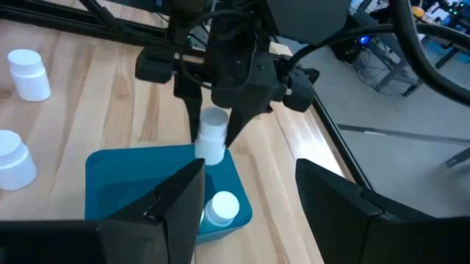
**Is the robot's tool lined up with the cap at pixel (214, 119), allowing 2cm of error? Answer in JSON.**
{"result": false}

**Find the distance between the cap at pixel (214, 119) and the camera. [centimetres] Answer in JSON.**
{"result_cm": 27.9}

